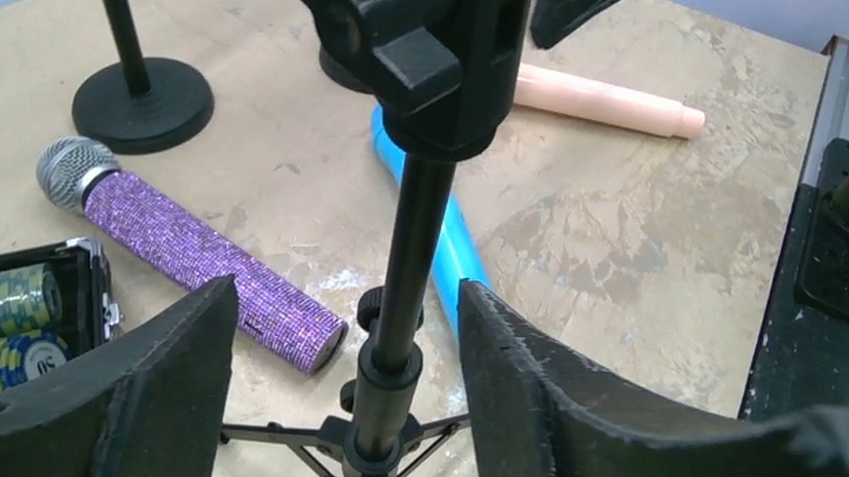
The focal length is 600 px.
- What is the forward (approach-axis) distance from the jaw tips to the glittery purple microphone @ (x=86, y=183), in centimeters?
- 17.8 cm.
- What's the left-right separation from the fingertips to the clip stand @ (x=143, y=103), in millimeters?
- 178 mm to the left, approximately.
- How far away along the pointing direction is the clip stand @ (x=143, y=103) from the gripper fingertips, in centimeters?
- The clip stand @ (x=143, y=103) is 28.7 cm ahead.
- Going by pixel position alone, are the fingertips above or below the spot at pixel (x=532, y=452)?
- In the photo, the fingertips are above the spot at pixel (x=532, y=452).
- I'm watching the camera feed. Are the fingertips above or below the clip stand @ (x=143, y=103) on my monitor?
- The fingertips appear below the clip stand @ (x=143, y=103) in the camera image.
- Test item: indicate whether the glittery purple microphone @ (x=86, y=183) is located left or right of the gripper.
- Left, no doubt.
